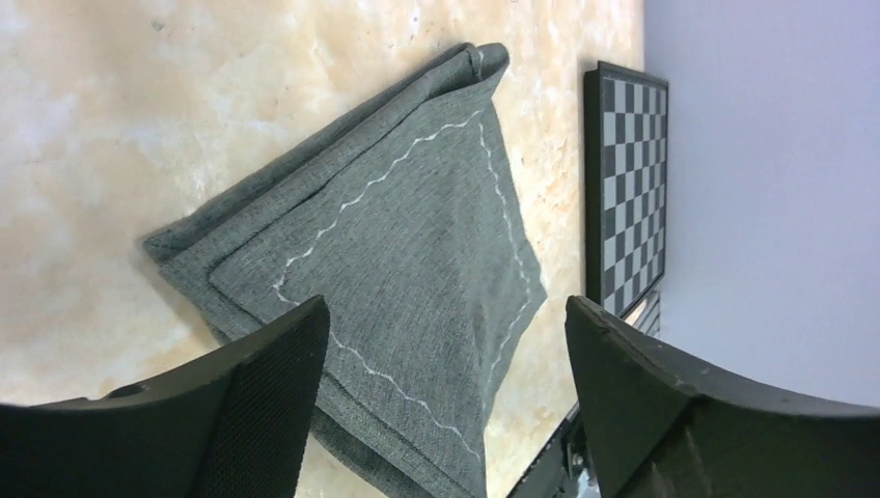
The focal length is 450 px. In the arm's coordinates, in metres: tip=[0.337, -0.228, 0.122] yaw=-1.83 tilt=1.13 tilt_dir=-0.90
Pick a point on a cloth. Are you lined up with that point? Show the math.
Cloth: at (374, 223)
Spot straight below the gripper: (284, 281)
Error right in the image ≈ 0.060 m
Error up in the image ≈ 0.027 m
Image right, in the arm's axes = (cos(yaw), sin(yaw)) = (cos(-1.83), sin(-1.83)) = (-0.256, -0.967)
Image up, in the arm's axes = (-sin(yaw), cos(yaw)) = (0.967, -0.256)
Move = error right × image right + error up × image up = 0.060 × (-0.256, -0.967) + 0.027 × (0.967, -0.256) = (0.011, -0.065) m
Target = tip + move = (0.337, -0.228) + (0.011, -0.065) = (0.348, -0.293) m
Length of the move = √(0.011² + (-0.065)²) = 0.066 m
Lined up (within 0.02 m)? 0.066 ≥ 0.02, so no
